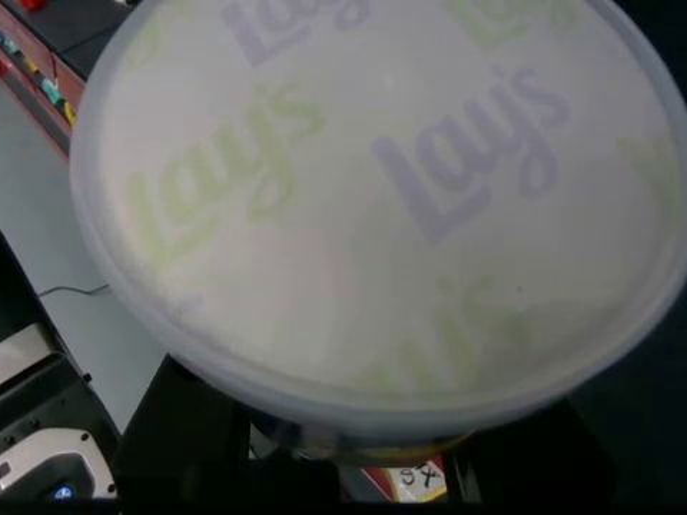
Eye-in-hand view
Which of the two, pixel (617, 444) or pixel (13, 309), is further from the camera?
pixel (13, 309)

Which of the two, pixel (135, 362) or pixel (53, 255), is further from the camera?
pixel (53, 255)

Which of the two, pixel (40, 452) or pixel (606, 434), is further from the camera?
pixel (40, 452)

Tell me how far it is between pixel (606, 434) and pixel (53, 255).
~1714 mm

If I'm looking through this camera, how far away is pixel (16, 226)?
~1621 mm

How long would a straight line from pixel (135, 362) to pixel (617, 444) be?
~1329 mm

